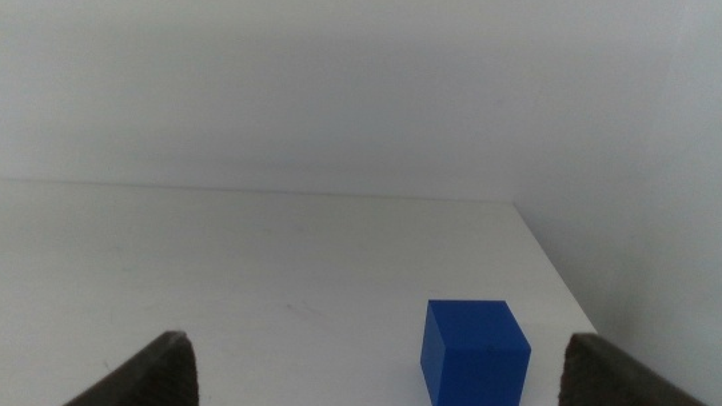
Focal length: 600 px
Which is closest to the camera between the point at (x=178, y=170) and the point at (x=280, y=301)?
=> the point at (x=280, y=301)
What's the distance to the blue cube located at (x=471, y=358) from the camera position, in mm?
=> around 334 mm
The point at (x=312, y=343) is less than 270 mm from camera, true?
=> no
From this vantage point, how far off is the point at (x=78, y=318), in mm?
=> around 421 mm
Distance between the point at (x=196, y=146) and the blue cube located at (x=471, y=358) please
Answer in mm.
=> around 406 mm
